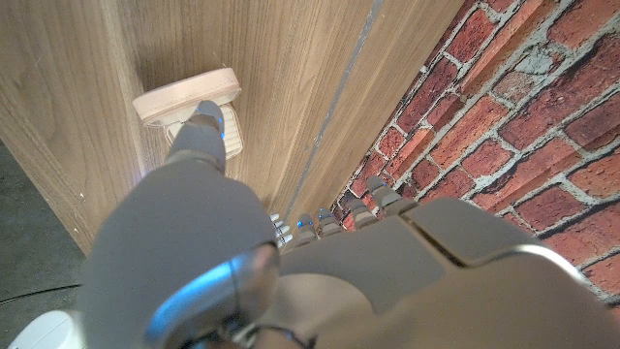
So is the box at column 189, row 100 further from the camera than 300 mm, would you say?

No.

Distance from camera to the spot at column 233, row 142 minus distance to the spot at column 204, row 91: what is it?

160 mm.

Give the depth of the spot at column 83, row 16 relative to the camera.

193 mm.

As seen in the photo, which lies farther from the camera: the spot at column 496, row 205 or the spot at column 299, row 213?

The spot at column 299, row 213.

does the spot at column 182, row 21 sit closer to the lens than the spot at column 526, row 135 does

Yes.

